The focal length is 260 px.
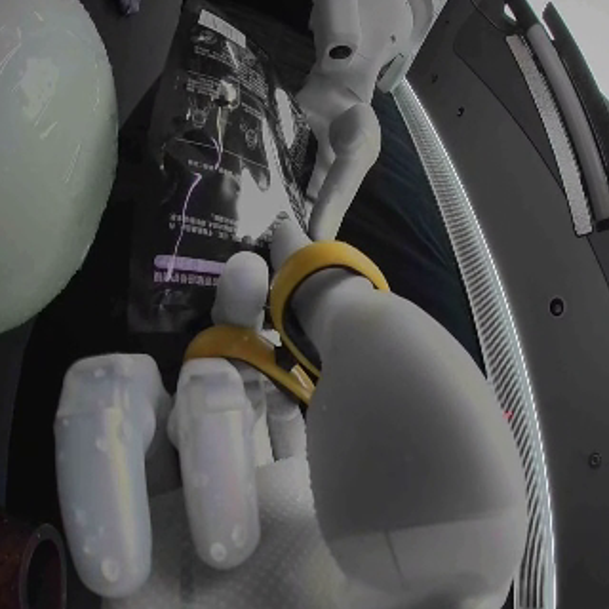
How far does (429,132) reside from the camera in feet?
5.93

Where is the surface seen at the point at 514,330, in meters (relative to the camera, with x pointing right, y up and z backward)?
(1.144, -0.089, -1.108)

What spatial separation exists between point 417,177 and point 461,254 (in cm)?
56.3

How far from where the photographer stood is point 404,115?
2101mm

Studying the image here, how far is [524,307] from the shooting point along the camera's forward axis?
107.0 cm

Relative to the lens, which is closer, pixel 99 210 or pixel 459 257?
pixel 99 210

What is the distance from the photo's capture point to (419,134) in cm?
190.6

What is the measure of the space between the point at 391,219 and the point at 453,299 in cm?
53.1

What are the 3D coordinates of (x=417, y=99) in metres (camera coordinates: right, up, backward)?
(1.000, 1.524, -1.952)

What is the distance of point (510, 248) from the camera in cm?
116.7

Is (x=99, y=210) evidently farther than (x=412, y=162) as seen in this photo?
No

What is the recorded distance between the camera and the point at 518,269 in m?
1.12

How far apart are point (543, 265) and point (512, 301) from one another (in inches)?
9.41

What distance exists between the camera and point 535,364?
3.193 ft

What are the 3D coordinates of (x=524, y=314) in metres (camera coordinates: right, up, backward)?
(1.173, -0.019, -1.065)

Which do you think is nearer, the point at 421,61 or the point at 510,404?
the point at 510,404

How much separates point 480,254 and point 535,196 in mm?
445

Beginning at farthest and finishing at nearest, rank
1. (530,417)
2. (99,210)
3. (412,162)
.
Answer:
(412,162) → (530,417) → (99,210)

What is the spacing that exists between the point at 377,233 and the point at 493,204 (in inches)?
34.03

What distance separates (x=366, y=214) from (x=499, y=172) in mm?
979

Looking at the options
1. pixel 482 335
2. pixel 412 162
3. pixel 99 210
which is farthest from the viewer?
pixel 412 162

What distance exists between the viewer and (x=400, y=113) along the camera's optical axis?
7.045ft

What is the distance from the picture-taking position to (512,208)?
45.80 inches
